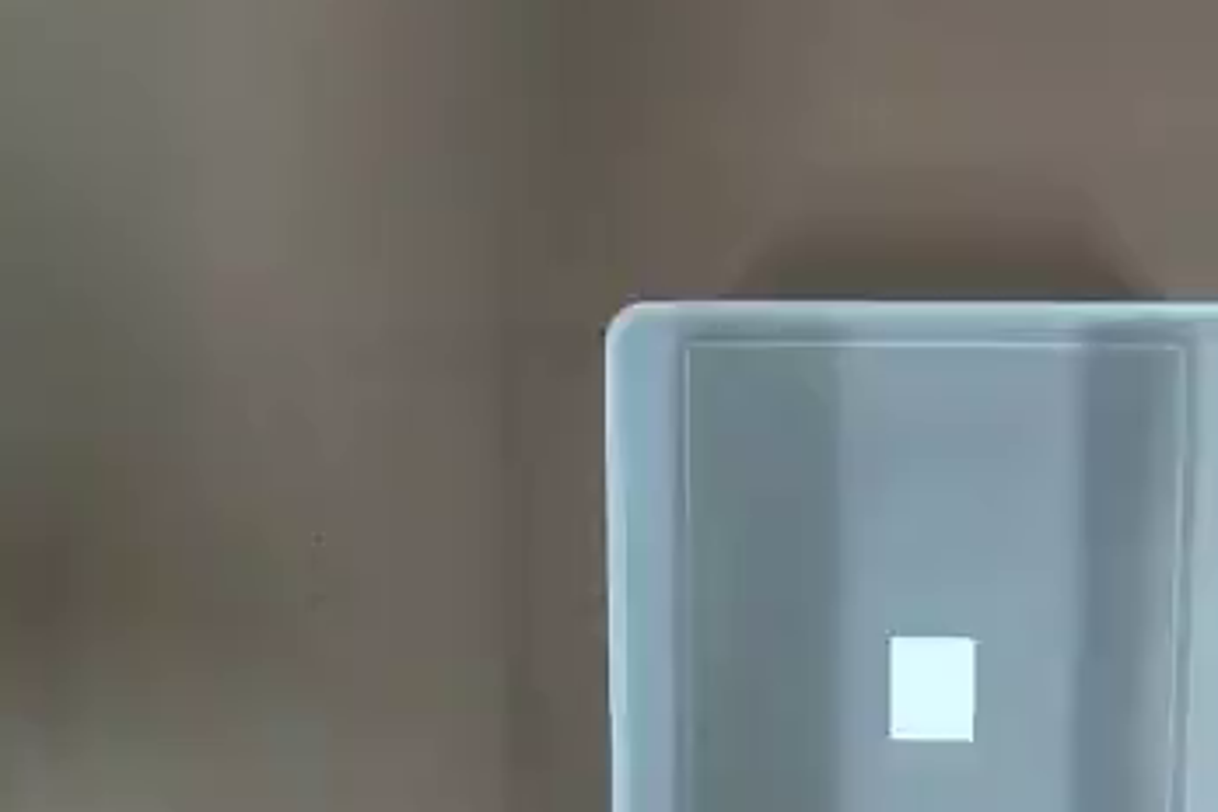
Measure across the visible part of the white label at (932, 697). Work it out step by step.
Physical size ≈ 4.4 cm
Edges: (932, 638), (932, 740)
Apparent size = 740 - 638 = 102 px
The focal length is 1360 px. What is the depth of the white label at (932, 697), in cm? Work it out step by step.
Depth = focal length * physical size / apparent size = 1360 * 4.4 / 102 = 58.7 cm
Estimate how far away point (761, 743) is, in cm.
58.9
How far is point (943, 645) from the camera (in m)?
0.580
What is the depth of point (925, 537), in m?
0.576
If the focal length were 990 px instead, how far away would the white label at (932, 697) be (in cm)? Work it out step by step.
Depth = focal length * physical size / apparent size = 990 * 4.4 / 102 = 42.7 cm
